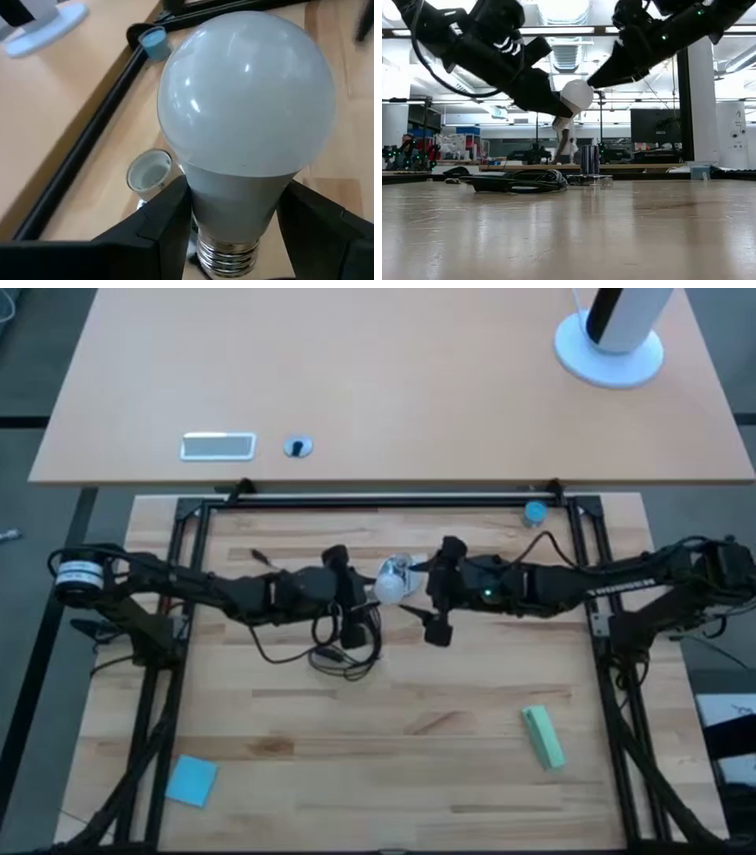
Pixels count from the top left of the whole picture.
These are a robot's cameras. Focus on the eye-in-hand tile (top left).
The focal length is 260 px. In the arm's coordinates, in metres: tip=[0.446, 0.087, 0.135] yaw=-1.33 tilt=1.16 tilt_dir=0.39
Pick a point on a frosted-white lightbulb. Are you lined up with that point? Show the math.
Frosted-white lightbulb: at (244, 99)
Spot straight below the gripper: (234, 187)
Offset right in the image ≈ 0.015 m
Offset up in the image ≈ -0.011 m (as if seen from straight overhead; perspective puts the point's pixel above the landing spot)
Image right, in the arm's axes = (cos(yaw), sin(yaw)) = (cos(-1.33), sin(-1.33)) = (0.238, -0.971)
Image up, in the arm's axes = (-sin(yaw), cos(yaw)) = (0.971, 0.238)
Move = offset right × image right + offset up × image up = 0.015 × (0.238, -0.971) + (-0.011) × (0.971, 0.238) = (-0.007, -0.017) m
Target = tip + move = (0.446, 0.087) + (-0.007, -0.017) = (0.439, 0.070) m
Distance to move = √((-0.007)² + (-0.017)²) = 0.018 m
Lined up (within 0.02 m)? 0.018 < 0.02, so yes
